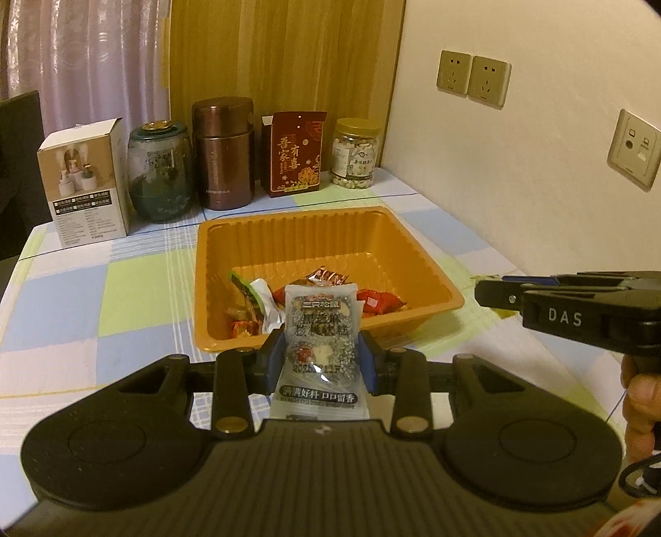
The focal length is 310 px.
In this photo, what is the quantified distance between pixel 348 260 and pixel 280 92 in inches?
14.59

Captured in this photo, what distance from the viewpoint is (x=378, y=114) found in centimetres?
68.0

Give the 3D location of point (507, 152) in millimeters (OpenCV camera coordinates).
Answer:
(322, -191, 444)

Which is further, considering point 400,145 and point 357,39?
point 400,145

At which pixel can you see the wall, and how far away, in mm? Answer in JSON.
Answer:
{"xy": [537, 206], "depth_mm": 418}

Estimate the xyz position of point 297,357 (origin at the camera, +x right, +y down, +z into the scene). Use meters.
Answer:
(-0.012, 0.045, 0.140)

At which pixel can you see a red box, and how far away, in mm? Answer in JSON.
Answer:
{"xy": [296, 152], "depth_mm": 545}

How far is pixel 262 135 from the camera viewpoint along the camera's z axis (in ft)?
1.78

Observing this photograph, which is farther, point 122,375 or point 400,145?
point 400,145

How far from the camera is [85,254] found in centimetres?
39.3

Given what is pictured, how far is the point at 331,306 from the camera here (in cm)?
15.9

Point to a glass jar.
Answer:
(159, 174)

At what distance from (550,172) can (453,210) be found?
237mm

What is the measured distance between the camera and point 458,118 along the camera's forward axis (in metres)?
0.52

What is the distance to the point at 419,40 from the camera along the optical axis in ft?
1.74

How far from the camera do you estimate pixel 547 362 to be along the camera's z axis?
1.017ft

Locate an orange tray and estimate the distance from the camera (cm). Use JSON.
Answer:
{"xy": [429, 269], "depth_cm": 34.8}

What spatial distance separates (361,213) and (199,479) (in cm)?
41.5

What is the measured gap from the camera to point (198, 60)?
0.43 meters

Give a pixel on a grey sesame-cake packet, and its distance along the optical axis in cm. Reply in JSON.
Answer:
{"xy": [321, 326], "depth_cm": 15.1}

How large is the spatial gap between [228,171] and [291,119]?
0.14 m

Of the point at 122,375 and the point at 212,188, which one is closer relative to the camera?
the point at 122,375

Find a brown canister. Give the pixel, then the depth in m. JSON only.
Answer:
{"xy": [225, 152], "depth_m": 0.479}
